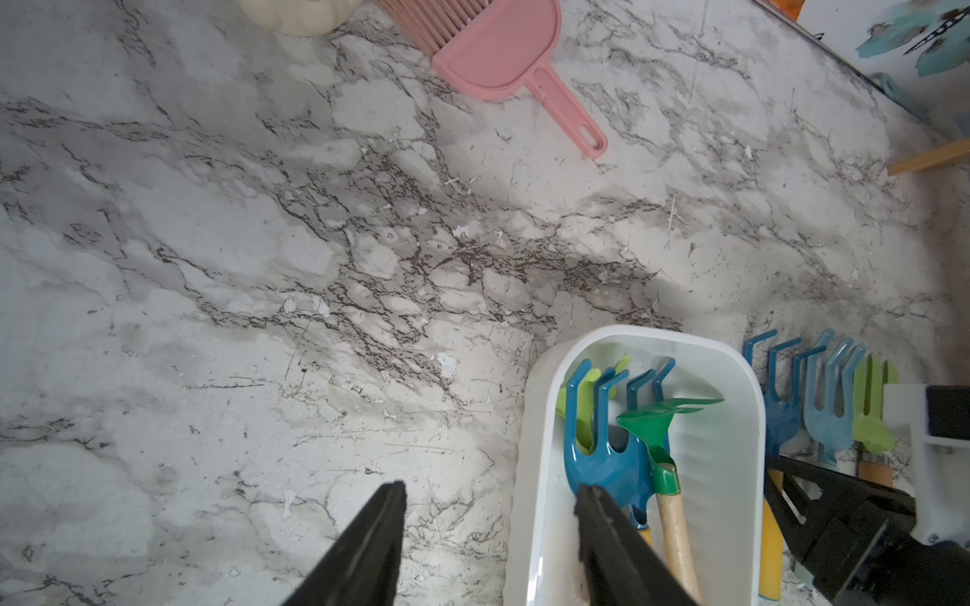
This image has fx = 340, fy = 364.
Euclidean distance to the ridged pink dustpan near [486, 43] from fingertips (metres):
0.28
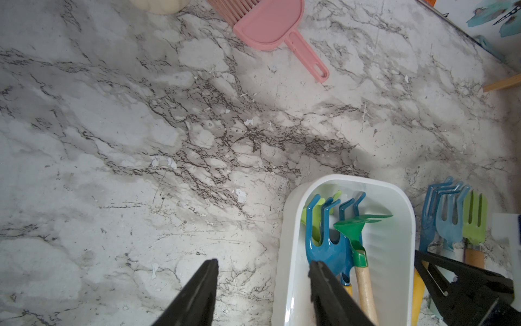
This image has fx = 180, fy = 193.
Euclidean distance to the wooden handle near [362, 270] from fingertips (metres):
0.20
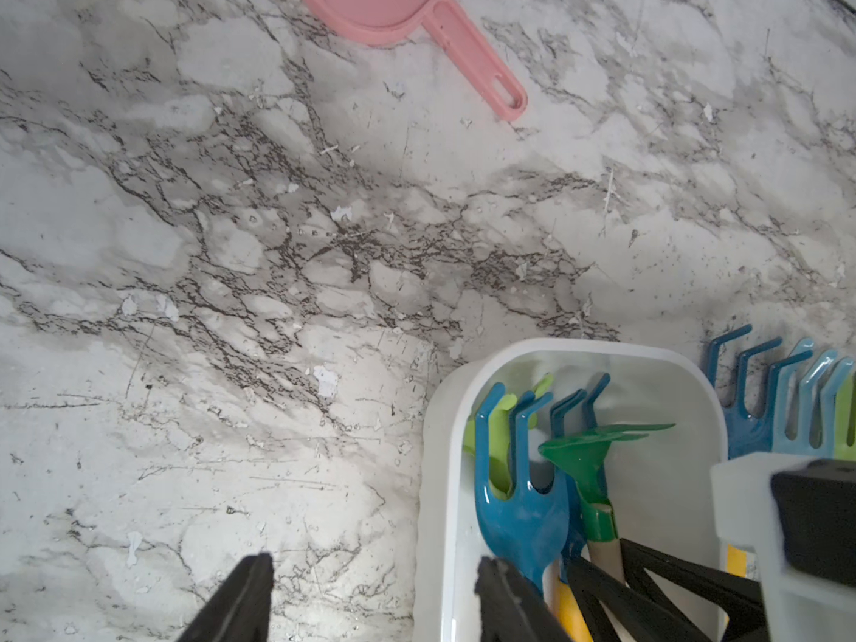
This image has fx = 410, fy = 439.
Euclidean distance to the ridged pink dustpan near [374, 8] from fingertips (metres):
0.27
